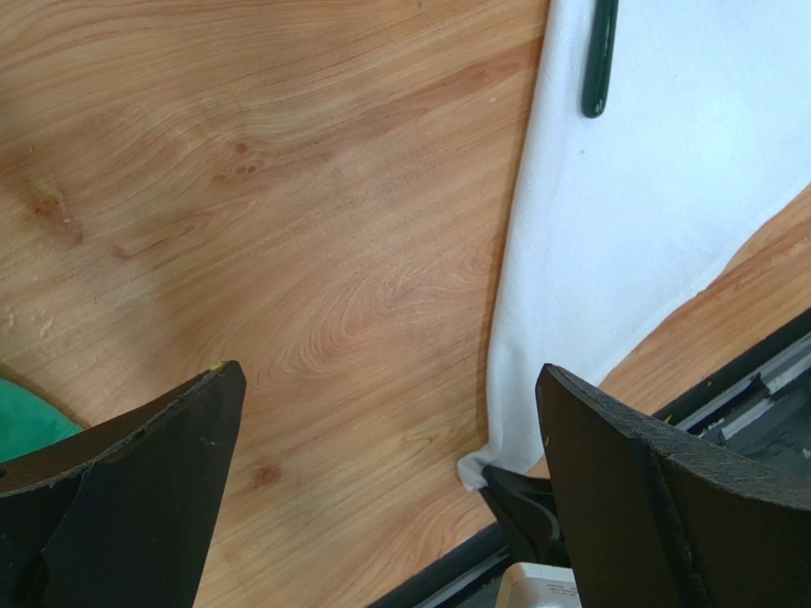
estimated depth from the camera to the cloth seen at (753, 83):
381 mm
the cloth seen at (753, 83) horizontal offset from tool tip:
252 mm to the right
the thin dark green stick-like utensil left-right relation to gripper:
right
